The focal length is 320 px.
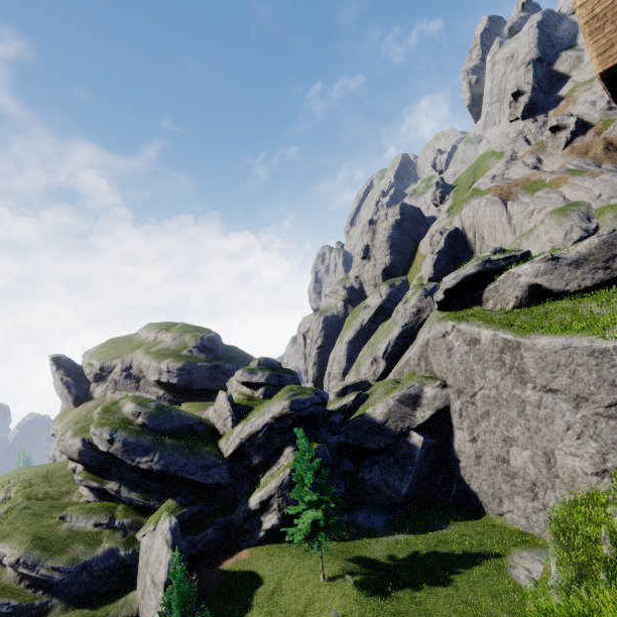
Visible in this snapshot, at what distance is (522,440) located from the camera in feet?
82.5

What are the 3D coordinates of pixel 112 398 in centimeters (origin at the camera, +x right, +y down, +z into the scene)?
(-3663, 1691, 5936)

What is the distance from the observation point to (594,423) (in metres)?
20.4

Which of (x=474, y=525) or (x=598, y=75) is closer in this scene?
(x=598, y=75)

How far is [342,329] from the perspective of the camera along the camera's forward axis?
74.3 m

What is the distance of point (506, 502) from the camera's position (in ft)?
90.3

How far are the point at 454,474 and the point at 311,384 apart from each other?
4360 cm

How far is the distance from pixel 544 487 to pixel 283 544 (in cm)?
2177

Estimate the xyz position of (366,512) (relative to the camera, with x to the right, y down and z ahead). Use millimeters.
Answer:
(5981, 21160, 33124)

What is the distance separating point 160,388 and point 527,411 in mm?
55803

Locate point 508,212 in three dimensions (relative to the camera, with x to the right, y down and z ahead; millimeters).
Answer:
(31466, -15085, 51559)

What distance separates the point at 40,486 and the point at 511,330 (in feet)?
173

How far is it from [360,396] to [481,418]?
43.6 ft

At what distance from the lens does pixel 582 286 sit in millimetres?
28026

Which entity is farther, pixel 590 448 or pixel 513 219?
pixel 513 219

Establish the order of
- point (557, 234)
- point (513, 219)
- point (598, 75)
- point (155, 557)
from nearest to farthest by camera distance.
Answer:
1. point (598, 75)
2. point (155, 557)
3. point (557, 234)
4. point (513, 219)

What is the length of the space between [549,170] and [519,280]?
138ft

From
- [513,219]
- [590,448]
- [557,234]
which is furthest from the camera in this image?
[513,219]

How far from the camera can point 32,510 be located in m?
31.0

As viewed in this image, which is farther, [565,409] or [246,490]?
[246,490]

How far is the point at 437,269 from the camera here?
180 ft

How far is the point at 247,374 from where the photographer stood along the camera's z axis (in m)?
42.0

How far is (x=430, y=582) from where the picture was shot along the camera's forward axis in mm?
21949
